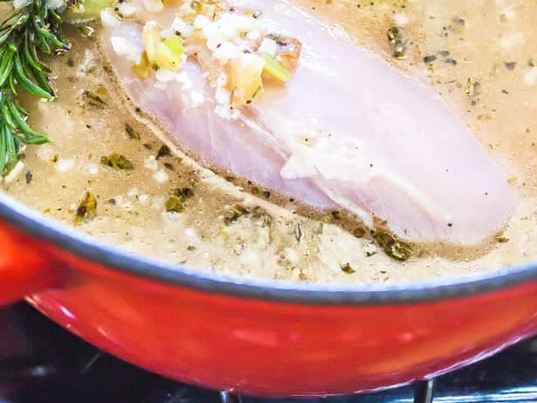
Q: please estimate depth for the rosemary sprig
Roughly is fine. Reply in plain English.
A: Measured from the camera, the rosemary sprig is 551 millimetres away.
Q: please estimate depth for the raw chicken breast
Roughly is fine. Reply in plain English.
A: Measured from the camera, the raw chicken breast is 530 millimetres away.
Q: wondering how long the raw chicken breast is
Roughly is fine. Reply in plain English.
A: The physical length of the raw chicken breast comes to roughly 153 millimetres.
